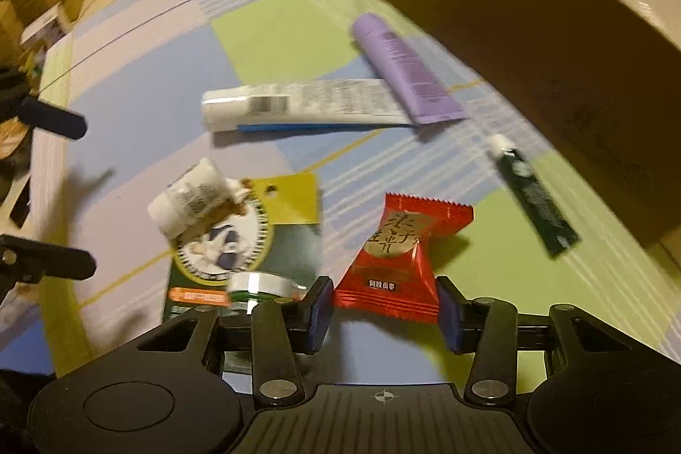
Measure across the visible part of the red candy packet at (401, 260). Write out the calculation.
True size ≈ 5.2 cm
Edge pixels: (382, 315), (424, 198)
Size in the image = √((424 - 382)² + (315 - 198)²) = 124 px
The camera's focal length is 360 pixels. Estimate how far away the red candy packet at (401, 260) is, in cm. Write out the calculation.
Distance = focal length × true size / size in the image = 360 × 5.2 / 124 = 15.1 cm
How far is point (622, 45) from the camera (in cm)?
14.2
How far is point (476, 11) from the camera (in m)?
0.221
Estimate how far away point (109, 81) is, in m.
0.257
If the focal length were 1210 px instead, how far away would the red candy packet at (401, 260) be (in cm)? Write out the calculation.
Distance = focal length × true size / size in the image = 1210 × 5.2 / 124 = 50.7 cm
